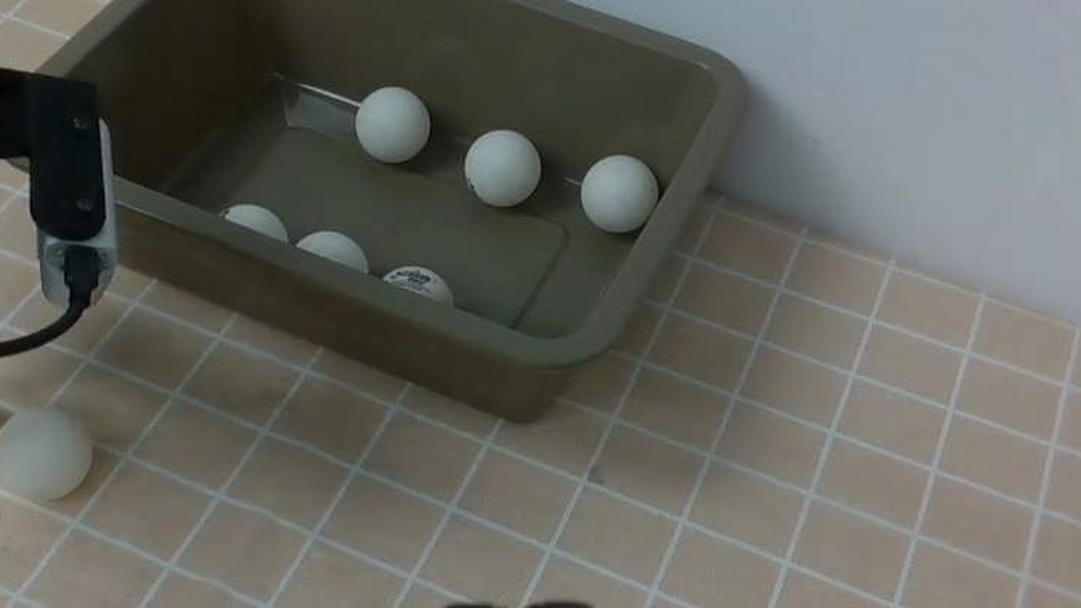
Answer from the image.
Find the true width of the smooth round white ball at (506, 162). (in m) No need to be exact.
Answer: 0.04
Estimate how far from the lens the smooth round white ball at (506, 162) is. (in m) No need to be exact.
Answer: 0.70
